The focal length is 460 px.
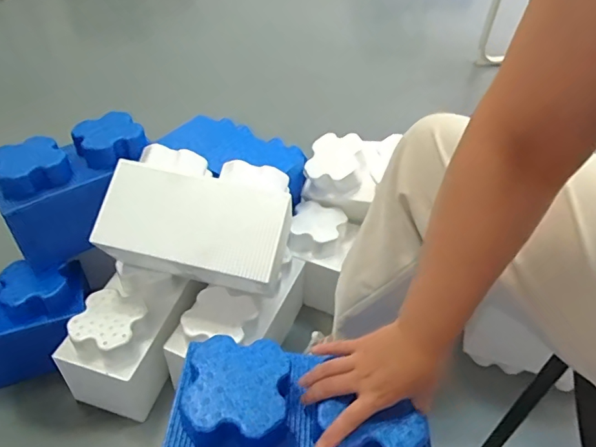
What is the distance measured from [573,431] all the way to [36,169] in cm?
101.6

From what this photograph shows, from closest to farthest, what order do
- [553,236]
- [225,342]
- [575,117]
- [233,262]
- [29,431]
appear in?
[575,117], [553,236], [225,342], [233,262], [29,431]

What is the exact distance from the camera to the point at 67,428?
31.88 inches

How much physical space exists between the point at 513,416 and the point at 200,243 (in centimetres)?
53.0

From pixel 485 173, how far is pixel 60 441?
821mm

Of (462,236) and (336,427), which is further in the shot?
(336,427)

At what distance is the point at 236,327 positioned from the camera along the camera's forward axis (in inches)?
30.60

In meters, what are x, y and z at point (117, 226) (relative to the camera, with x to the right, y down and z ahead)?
(-0.287, 0.005, 0.720)

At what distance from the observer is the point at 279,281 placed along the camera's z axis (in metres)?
0.88

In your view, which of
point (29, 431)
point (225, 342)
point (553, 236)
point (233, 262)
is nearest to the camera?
point (553, 236)

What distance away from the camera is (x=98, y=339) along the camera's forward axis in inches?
29.20

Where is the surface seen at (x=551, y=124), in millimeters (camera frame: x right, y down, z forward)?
(175, -68, 332)

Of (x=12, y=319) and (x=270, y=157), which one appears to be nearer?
(x=12, y=319)

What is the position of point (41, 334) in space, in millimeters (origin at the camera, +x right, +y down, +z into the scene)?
(-477, 206, 831)

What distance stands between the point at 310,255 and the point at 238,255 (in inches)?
11.27

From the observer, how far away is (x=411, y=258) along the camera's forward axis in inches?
24.59

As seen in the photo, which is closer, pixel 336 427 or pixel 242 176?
pixel 336 427

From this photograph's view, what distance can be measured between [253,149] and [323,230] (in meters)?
0.24

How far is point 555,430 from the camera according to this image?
0.82 meters

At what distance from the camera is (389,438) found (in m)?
0.49

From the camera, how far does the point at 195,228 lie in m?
0.73

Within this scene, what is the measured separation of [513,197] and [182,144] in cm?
76.5

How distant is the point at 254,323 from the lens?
0.80 m
